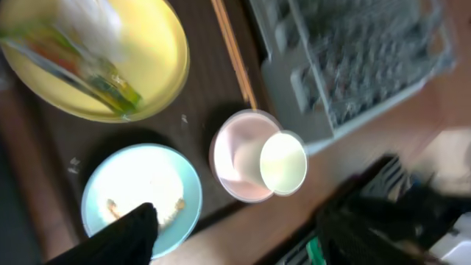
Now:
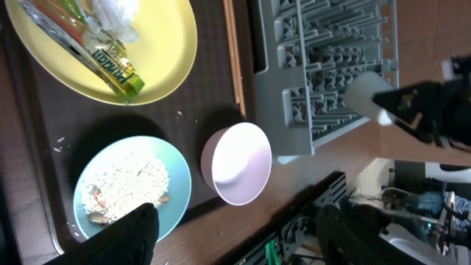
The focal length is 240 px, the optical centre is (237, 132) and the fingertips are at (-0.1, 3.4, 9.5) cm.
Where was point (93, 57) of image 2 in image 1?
[89, 83]
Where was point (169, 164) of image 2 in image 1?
[181, 171]
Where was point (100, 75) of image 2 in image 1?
[98, 98]
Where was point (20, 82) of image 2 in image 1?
[33, 120]
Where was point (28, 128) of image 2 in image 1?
[44, 157]
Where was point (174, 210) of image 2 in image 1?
[190, 216]
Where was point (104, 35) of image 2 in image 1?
[96, 60]
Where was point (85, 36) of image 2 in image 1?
[79, 65]
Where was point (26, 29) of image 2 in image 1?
[29, 73]
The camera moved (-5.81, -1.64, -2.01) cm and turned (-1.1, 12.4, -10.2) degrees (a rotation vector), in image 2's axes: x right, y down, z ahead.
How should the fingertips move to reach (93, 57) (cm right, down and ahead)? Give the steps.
In image 1: (89, 83)
Lens distortion: small
With the camera's turn undone = (89, 83) rotated by (1.1, -12.4, 10.2) degrees = (19, 34)
Disparity in x = 19 − 93 = -74 px
Pixels from centre = 19 − 237 = -218 px
Depth = (focal length × move right − pixels from centre × move ahead) ÷ disparity = (240 × (-5.81) − (-218) × (-2.01)) ÷ (-74) = (-1394.4 − 438.18) ÷ (-74) = -1832.58 ÷ (-74) = 24.8 cm
Right of the camera ≈ -15.1 cm
Down from the camera ≈ -7.8 cm
Offset = (right, down, depth) − fingertips = (-15.1, -7.8, 24.8) − (-0.1, 3.4, 9.5) = (-15.0, -11.2, 15.3) cm
Would the fingertips close on that exact spot? no
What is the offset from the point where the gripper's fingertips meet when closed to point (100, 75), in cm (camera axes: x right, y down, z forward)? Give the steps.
In image 1: (98, 98)
Lens distortion: small
With the camera's turn undone = (98, 98) rotated by (1.1, -12.4, 10.2) degrees = (28, 54)
Disparity in x = 28 − 100 = -72 px
Pixels from centre = 28 − 237 = -209 px
Depth = (focal length × move right − pixels from centre × move ahead) ÷ disparity = (240 × (-5.81) − (-209) × (-2.01)) ÷ (-72) = (-1394.4 − 420.09) ÷ (-72) = -1814.49 ÷ (-72) = 25.2 cm
Right of the camera ≈ -14.6 cm
Down from the camera ≈ -6.1 cm
Offset = (right, down, depth) − fingertips = (-14.6, -6.1, 25.2) − (-0.1, 3.4, 9.5) = (-14.5, -9.5, 15.7) cm
Would the fingertips close on that exact spot? no
